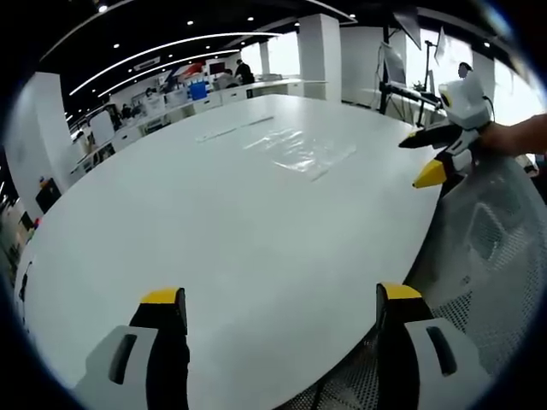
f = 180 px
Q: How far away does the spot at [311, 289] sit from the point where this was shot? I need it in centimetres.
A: 16.1
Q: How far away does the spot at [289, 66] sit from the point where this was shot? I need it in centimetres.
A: 420.2
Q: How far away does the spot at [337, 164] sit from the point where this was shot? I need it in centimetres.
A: 33.0
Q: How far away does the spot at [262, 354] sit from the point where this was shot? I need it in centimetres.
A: 11.6
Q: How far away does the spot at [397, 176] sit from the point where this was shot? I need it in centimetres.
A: 29.1
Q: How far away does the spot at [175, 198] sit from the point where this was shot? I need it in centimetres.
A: 29.1
